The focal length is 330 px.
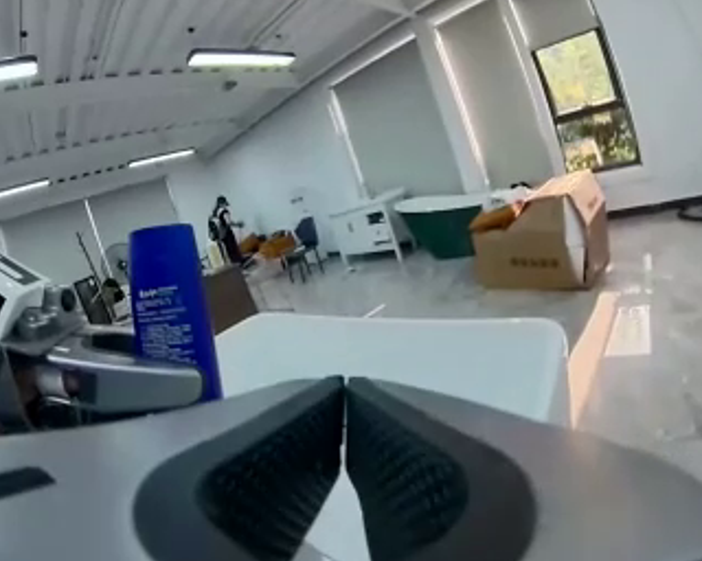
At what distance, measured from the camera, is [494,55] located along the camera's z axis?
2784 millimetres

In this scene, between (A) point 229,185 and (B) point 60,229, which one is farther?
(A) point 229,185

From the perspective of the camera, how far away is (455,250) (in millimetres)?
3299

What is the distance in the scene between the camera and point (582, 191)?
175.1cm

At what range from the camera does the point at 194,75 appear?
9.946 ft

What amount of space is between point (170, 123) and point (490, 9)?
180.12 inches

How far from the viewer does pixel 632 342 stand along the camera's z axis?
51.29 inches

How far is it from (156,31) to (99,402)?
3.218m

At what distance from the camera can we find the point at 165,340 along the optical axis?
0.212m

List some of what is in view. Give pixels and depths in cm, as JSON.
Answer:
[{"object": "bottle", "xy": [172, 299], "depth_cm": 21.1}]

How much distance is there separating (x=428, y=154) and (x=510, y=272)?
6.859ft

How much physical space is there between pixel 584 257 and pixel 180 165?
5531mm

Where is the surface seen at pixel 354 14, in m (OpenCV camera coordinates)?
(0.033, -2.859, 2.860)

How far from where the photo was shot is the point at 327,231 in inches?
204.13

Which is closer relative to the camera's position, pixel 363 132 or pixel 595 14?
pixel 595 14

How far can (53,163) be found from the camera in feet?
11.766

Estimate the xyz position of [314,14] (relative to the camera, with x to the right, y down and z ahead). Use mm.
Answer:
(-376, -2645, 2639)

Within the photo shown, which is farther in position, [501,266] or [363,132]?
[363,132]
